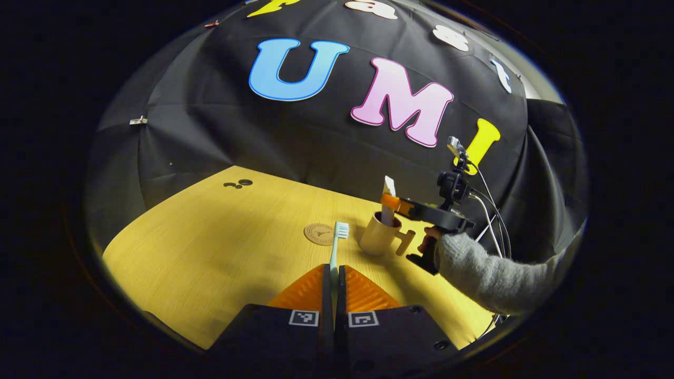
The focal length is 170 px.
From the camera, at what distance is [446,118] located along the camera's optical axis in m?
0.491

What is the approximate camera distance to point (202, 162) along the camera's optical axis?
0.539m

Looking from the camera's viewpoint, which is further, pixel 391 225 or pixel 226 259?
pixel 391 225

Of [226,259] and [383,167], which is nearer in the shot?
[226,259]

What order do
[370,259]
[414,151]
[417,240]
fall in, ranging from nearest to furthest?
[370,259] → [417,240] → [414,151]

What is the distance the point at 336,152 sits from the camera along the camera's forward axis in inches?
23.23

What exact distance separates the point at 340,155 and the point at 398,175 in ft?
0.817

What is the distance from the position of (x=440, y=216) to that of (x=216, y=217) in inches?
18.30

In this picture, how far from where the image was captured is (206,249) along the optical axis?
236mm

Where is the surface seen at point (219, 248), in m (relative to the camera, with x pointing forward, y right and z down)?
(0.254, -0.227, 0.122)

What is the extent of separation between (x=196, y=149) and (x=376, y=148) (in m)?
0.729

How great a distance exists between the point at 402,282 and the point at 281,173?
23.29 inches

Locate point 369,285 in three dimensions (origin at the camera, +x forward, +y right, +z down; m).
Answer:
(0.095, 0.022, 0.069)

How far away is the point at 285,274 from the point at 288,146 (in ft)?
1.597

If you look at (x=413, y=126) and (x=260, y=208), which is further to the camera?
(x=413, y=126)

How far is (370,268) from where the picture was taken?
1.101ft

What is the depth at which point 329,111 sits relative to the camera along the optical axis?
49.8cm

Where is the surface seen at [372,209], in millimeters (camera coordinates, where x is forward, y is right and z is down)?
(649, 143, 70)

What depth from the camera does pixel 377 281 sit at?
29.9 centimetres

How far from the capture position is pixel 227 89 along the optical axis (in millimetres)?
410

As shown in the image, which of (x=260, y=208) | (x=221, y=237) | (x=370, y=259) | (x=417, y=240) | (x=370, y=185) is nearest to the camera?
(x=221, y=237)

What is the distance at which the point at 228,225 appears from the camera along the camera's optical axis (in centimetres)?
32.5

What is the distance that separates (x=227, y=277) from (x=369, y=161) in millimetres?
586
